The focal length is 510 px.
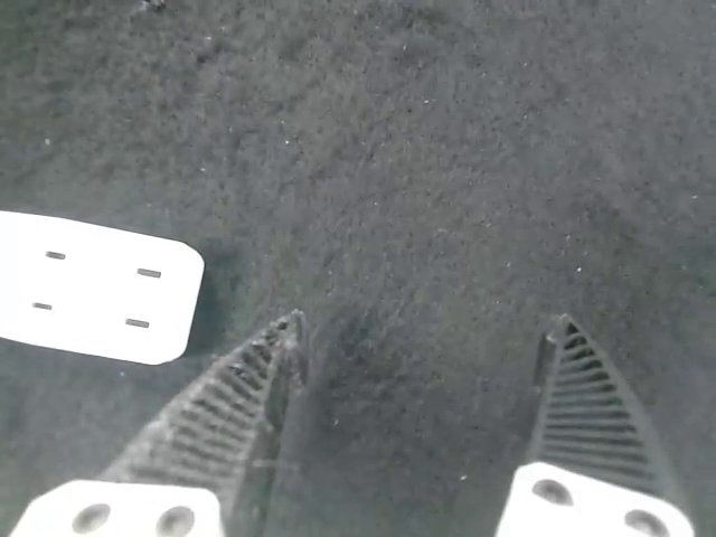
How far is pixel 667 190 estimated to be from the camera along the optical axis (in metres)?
0.165

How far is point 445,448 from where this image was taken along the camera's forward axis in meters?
0.143

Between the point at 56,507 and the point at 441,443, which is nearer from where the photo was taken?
the point at 56,507

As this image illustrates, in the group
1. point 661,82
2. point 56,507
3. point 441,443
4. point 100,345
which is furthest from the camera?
point 661,82

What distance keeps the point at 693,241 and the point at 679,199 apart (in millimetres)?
14

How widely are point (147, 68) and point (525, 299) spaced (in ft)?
0.422

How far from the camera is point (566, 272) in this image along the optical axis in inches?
6.12

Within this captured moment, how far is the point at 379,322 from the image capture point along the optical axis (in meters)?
0.145

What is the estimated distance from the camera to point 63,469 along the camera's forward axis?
12.9cm

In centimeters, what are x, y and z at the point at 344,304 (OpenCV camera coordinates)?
(-0.2, 1.2, 14.4)

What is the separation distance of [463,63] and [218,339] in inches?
4.40

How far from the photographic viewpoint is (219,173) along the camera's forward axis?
144mm

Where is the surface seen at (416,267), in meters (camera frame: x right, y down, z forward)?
(0.019, 0.002, 0.149)

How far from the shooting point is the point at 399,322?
0.146 meters

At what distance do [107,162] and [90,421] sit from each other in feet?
0.226

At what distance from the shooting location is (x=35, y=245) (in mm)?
122

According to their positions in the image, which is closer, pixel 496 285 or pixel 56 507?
pixel 56 507

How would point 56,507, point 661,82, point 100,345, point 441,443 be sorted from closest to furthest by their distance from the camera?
point 56,507 → point 100,345 → point 441,443 → point 661,82

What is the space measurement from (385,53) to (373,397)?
0.103m

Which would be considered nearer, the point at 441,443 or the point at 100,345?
the point at 100,345

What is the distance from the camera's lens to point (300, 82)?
0.151 m

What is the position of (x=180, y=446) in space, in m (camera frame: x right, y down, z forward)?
(-0.029, 0.031, 0.085)

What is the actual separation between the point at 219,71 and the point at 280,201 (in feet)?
0.138
